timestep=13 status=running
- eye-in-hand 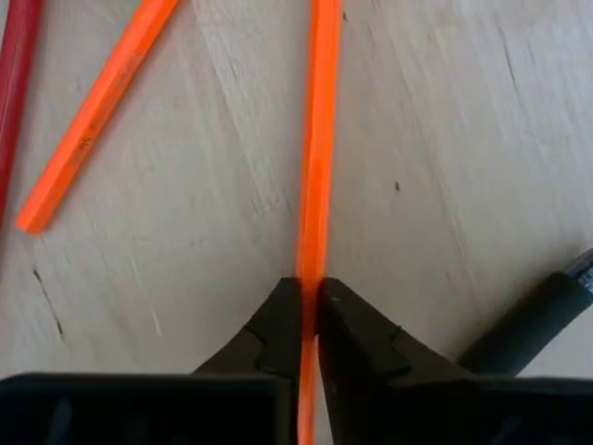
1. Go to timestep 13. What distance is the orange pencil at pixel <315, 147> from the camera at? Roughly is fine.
About 9 cm.
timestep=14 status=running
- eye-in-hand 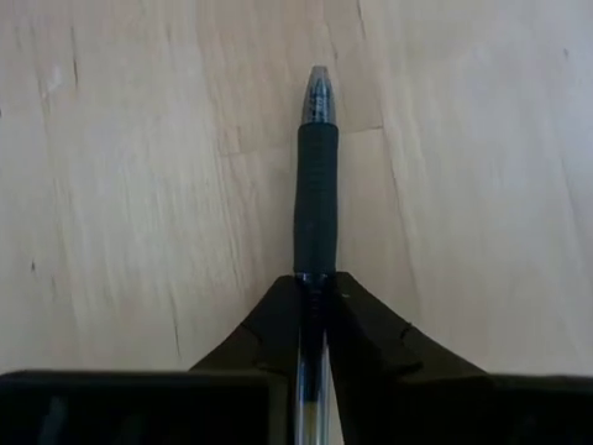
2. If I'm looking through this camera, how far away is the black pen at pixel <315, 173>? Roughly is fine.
About 9 cm.
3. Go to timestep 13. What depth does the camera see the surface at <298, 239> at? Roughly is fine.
About 10 cm.
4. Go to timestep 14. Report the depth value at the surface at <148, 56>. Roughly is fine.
About 9 cm.
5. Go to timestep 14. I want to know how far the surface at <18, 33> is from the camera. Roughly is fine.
About 9 cm.
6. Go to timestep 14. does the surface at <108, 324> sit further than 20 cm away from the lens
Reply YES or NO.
NO.
